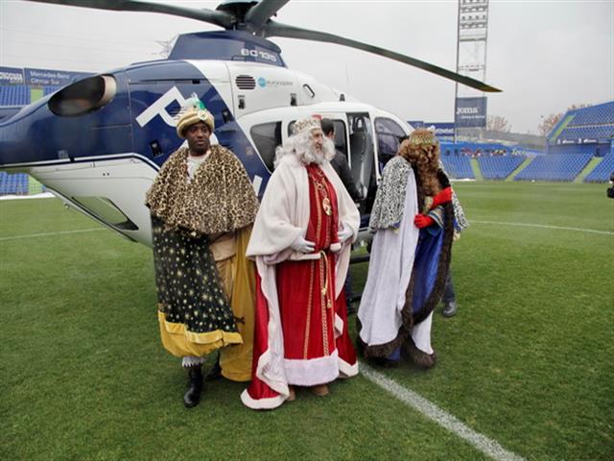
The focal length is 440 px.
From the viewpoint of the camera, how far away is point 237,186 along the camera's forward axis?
296 cm

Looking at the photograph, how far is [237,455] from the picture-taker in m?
2.50

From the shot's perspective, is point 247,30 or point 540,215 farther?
point 540,215

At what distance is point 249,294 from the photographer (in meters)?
3.12

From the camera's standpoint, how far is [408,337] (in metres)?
3.55

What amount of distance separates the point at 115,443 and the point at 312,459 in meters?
1.19

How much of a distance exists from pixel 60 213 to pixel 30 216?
86 centimetres

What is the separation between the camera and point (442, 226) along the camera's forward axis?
3424 mm

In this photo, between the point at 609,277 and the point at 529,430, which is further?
the point at 609,277

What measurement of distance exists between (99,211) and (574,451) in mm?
4228

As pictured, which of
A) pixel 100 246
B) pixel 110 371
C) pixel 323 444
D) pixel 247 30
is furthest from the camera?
pixel 100 246

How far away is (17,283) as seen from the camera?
6.22 metres

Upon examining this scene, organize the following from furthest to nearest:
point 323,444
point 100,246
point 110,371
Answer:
1. point 100,246
2. point 110,371
3. point 323,444

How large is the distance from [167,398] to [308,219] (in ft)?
5.37

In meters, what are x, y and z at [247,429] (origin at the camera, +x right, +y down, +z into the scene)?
(-0.37, 1.24, 2.73)

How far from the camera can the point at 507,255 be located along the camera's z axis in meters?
7.23

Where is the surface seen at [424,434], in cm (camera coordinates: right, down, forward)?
(71, 123, 265)

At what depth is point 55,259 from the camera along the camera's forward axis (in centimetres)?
769

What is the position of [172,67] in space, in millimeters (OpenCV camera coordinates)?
(-1266, -1527, 4137)

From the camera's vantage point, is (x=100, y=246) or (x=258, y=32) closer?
(x=258, y=32)

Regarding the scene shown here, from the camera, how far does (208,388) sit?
3.29m

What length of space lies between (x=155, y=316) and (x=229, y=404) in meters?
2.13

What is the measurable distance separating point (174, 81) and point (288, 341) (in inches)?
103
